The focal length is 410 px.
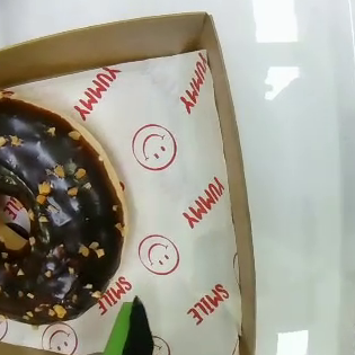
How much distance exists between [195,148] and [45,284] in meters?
0.078

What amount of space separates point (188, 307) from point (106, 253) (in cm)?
4.9

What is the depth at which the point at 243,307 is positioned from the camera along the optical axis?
0.528ft

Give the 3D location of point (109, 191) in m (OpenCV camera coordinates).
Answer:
(-0.025, 0.005, 0.145)

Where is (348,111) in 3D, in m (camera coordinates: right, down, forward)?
(0.063, -0.025, 0.140)

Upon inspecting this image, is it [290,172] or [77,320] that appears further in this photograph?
[77,320]

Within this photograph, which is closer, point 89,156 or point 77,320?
point 89,156

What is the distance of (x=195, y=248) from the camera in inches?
6.54

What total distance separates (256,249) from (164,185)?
4.5cm

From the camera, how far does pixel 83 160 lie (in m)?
0.142

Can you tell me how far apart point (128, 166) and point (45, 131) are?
0.036m

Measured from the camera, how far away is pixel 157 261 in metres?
0.171

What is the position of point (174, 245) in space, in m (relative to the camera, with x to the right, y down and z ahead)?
(-0.002, 0.028, 0.168)

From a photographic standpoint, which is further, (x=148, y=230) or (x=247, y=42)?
(x=148, y=230)

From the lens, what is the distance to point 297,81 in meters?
0.140

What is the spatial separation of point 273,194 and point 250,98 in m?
0.038

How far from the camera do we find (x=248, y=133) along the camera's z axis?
0.487 ft

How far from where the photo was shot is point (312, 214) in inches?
6.08

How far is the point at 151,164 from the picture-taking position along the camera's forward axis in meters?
0.158

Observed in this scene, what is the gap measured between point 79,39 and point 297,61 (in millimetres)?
77

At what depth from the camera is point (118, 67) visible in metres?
0.149
